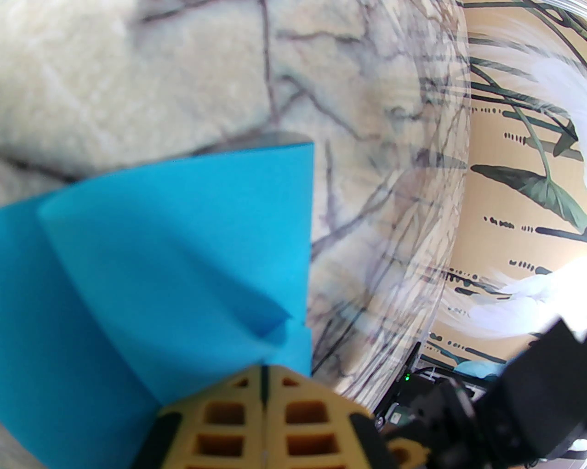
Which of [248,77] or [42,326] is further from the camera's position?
[248,77]

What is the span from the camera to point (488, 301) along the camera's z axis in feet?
2.045

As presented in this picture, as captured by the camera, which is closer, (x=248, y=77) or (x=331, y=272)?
(x=248, y=77)

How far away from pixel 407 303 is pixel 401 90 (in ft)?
0.674

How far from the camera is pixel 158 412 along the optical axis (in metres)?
0.059

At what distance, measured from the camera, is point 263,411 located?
0.064 metres

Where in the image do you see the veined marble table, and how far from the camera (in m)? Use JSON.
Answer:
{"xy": [137, 69], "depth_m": 0.040}

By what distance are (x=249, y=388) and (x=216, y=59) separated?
0.258ft

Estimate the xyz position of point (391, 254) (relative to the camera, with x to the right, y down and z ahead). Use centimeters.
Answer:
(5.9, 1.2, 17.8)

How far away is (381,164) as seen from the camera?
0.426 feet

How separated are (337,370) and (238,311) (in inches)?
4.42

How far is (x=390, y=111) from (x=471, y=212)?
0.587 metres

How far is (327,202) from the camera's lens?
0.099 metres

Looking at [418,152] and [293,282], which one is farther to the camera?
[418,152]

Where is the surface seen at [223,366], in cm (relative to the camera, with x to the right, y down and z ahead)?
(-1.8, 3.5, 7.4)

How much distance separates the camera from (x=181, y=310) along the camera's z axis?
0.059m

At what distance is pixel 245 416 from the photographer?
0.062 metres

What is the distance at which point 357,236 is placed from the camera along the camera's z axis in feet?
0.417
